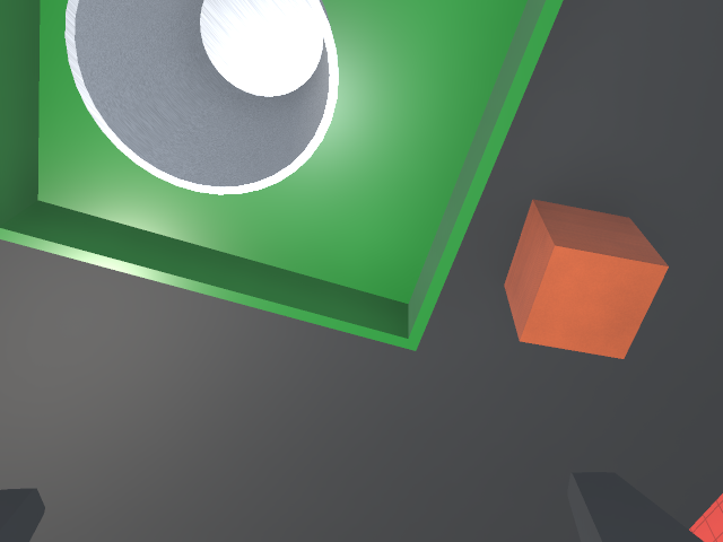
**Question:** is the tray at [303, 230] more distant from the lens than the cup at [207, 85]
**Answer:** Yes

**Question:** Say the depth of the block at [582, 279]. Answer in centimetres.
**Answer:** About 26.2 cm

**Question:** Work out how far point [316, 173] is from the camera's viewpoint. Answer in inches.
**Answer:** About 11.9 in

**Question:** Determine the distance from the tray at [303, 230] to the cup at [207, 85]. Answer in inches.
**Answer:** About 3.6 in

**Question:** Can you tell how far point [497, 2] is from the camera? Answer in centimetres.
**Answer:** About 25.5 cm

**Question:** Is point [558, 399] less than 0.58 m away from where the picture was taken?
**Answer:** Yes

